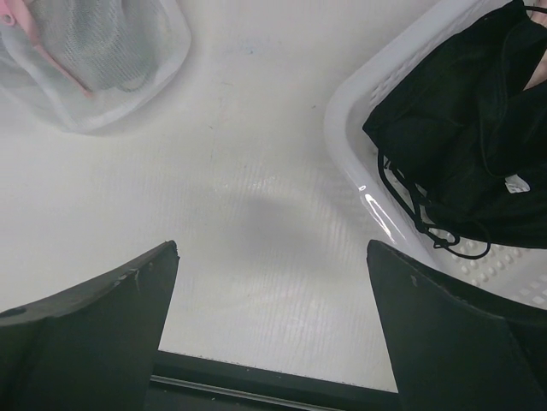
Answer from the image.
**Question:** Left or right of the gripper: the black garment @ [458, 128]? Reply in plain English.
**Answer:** right

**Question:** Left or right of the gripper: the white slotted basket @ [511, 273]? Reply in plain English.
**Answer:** right

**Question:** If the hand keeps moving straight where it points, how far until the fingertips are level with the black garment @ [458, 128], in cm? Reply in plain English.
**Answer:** Approximately 11.3 cm.

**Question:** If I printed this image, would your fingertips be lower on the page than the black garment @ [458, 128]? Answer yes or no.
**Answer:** Yes.

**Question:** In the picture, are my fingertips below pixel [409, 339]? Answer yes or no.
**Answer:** No.

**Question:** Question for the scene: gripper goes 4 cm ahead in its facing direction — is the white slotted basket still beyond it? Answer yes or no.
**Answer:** Yes.

